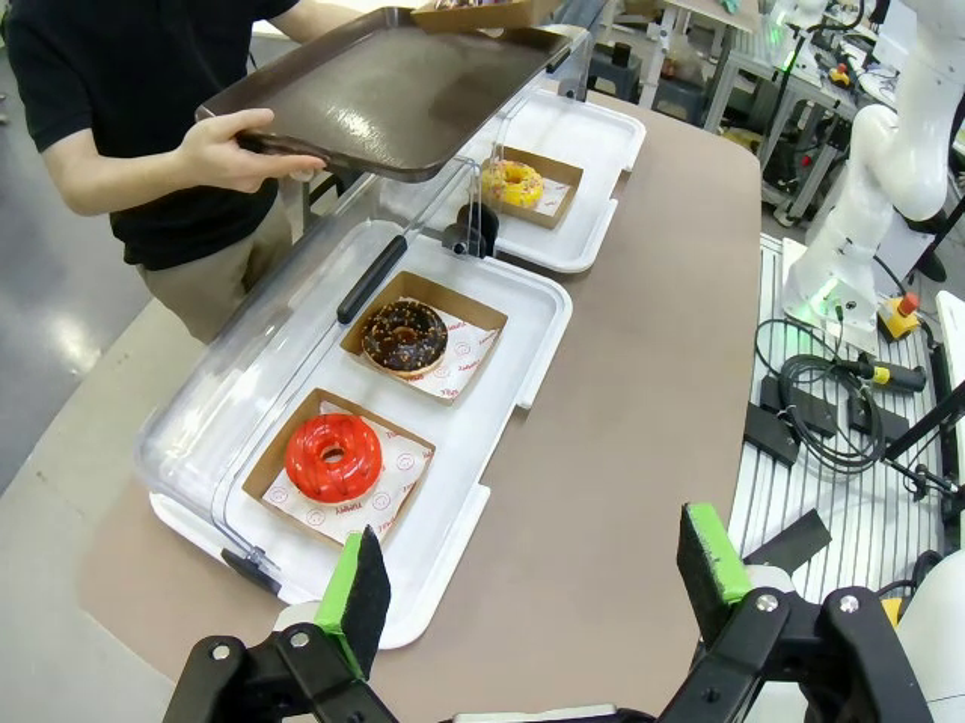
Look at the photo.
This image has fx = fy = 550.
To place the cardboard box at pixel [558, 172] at the chocolate donut at pixel [407, 338], the robot would have to move it horizontally to the left in the image.
Since the cardboard box at pixel [558, 172] won't move, the red donut at pixel [333, 455] must go to the right in the image to meet it.
For the chocolate donut at pixel [407, 338] versus the cardboard box at pixel [558, 172] in the camera frame, the vertical direction is down.
the cardboard box at pixel [558, 172] is the destination; in depth from the camera, the red donut at pixel [333, 455] goes farther
In image terms, the vertical direction the red donut at pixel [333, 455] must move to reach the cardboard box at pixel [558, 172] is up.
